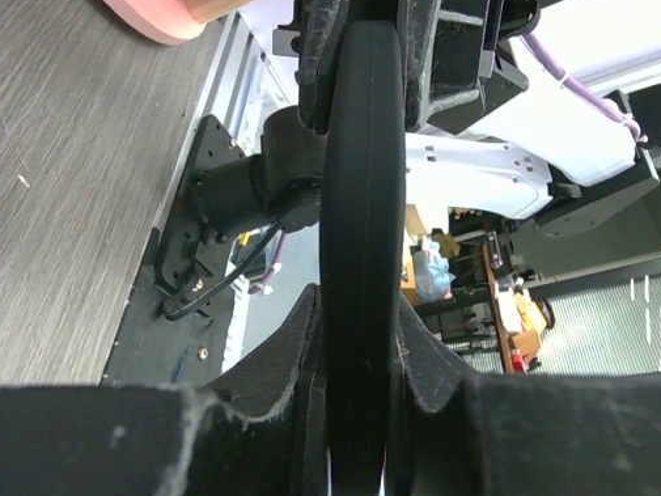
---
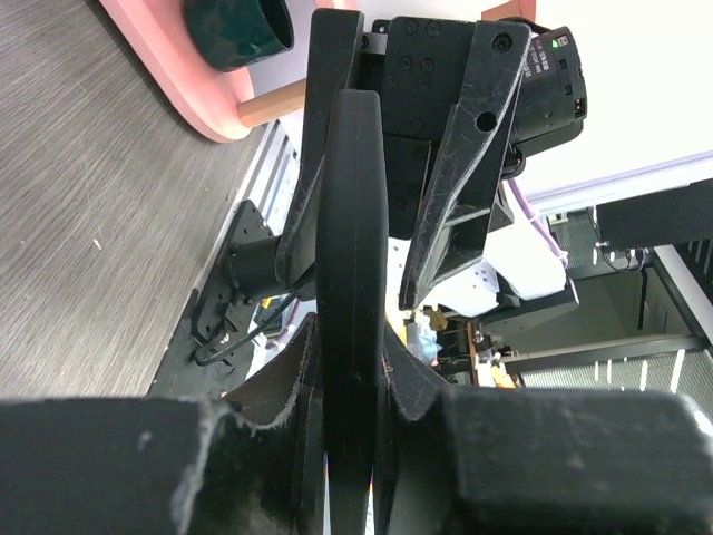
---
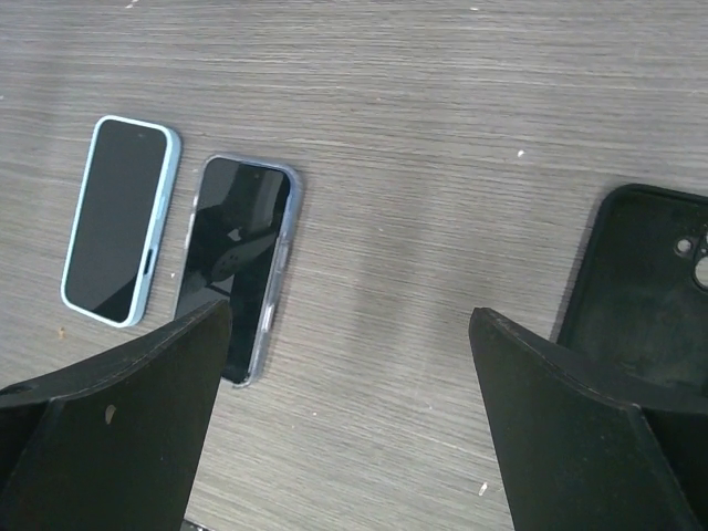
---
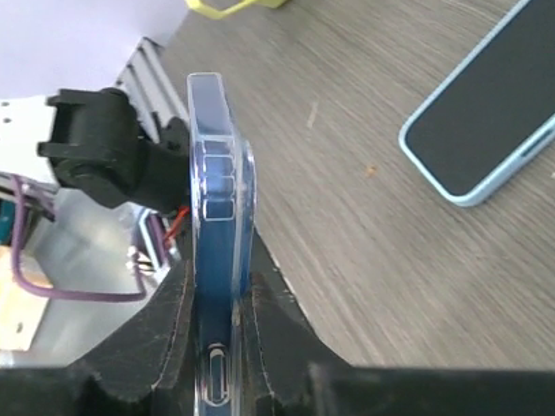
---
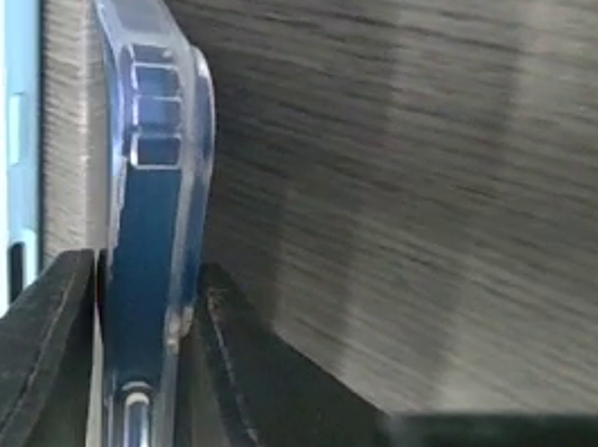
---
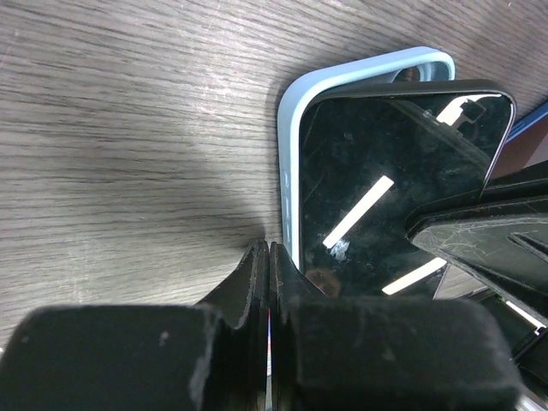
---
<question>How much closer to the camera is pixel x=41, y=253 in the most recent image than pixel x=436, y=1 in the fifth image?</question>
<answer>28 mm</answer>
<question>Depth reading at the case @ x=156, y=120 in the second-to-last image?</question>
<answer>108 mm</answer>
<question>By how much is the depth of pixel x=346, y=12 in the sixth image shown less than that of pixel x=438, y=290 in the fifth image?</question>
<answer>35 mm</answer>
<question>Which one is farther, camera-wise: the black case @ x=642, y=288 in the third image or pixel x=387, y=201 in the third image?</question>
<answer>pixel x=387, y=201 in the third image</answer>
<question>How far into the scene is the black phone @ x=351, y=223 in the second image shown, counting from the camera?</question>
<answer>74 mm</answer>
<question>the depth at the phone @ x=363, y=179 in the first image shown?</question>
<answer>76 mm</answer>
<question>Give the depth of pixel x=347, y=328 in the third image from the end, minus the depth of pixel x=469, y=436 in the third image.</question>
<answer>103 mm</answer>
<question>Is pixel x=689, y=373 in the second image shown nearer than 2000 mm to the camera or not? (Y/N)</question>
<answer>N</answer>
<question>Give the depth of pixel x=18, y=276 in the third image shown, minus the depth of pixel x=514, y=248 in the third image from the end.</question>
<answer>73 mm</answer>
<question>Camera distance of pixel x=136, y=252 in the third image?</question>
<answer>312 mm</answer>
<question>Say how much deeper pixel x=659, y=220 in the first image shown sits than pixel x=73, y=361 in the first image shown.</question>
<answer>4217 mm</answer>
